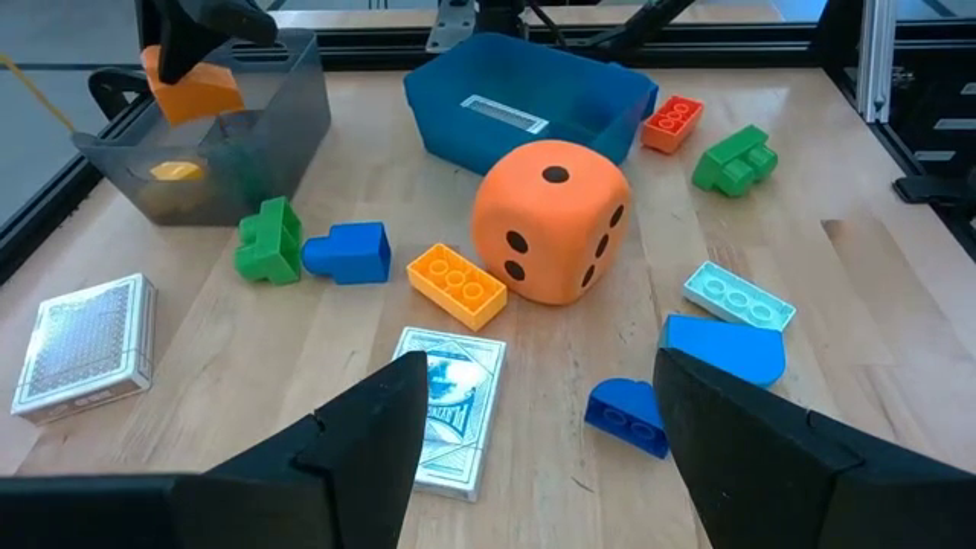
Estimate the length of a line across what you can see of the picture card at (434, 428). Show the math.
Actual span ~ 9.1 cm
Opposite edges: (423, 488), (453, 334)
Span in the image = sqrt((453 - 423)**2 + (488 - 334)**2) = 157 px
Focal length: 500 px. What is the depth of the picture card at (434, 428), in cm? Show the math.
Distance from the camera = focal length * actual span / span in the image = 500 * 9.1 / 157 = 29.0 cm
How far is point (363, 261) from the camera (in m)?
0.343
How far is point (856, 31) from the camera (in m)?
0.504
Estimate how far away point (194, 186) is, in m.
0.373
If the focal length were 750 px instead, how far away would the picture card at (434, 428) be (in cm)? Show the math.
Distance from the camera = focal length * actual span / span in the image = 750 * 9.1 / 157 = 43.5 cm
